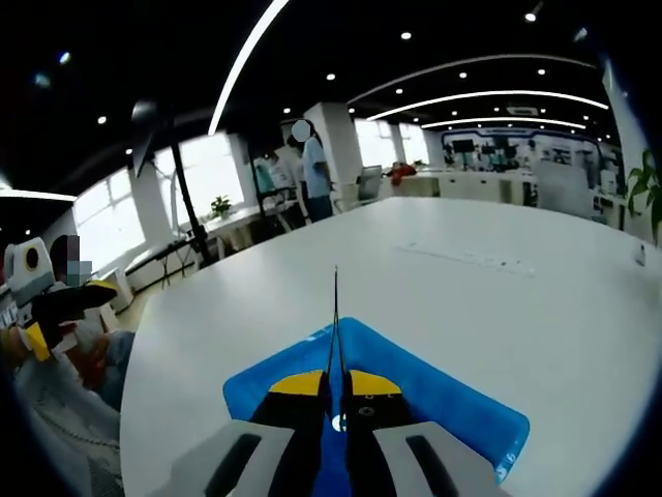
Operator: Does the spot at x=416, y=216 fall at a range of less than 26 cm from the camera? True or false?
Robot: False
